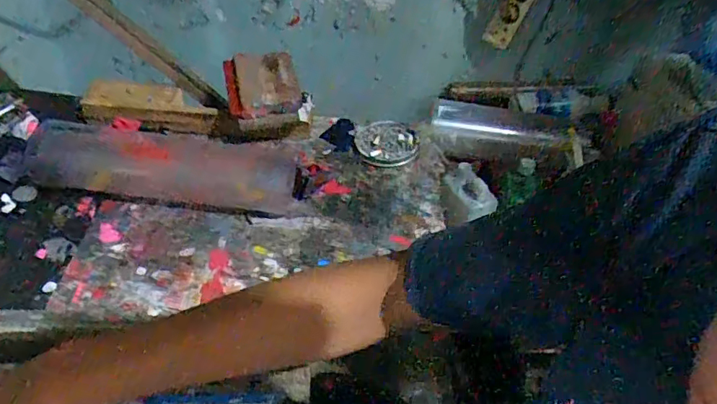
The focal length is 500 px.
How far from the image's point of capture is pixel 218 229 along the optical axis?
2.052 feet

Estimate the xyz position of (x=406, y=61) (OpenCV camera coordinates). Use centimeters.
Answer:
(10.6, -30.9, 110.3)

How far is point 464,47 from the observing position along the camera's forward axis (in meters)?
1.085

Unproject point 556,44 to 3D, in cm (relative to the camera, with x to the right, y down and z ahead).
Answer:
(44.7, -35.5, 112.9)

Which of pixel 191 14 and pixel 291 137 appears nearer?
pixel 291 137

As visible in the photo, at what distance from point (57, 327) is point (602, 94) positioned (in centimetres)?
98.0

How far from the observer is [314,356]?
16.06 inches

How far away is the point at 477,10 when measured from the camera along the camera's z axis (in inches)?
39.01

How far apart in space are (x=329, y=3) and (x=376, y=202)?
1.511 feet

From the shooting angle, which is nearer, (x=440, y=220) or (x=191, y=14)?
(x=440, y=220)

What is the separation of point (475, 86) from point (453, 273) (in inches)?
30.67

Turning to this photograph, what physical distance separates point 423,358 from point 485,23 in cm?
83.0

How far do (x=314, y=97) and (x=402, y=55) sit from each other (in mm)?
284

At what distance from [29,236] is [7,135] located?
0.609 ft

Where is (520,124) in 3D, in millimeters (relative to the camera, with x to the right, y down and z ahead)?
(308, -148, 952)

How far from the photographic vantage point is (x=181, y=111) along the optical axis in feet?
2.379

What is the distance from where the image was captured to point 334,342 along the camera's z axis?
0.406 m

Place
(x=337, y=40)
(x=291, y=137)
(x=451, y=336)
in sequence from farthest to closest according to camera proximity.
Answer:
(x=337, y=40) → (x=291, y=137) → (x=451, y=336)

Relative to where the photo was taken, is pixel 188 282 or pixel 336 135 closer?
pixel 188 282

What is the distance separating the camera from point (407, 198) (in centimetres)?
68.7

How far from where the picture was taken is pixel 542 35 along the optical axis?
107.7 cm

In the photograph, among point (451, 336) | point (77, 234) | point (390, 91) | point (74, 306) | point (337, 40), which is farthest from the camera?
point (390, 91)

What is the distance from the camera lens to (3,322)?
0.521 meters
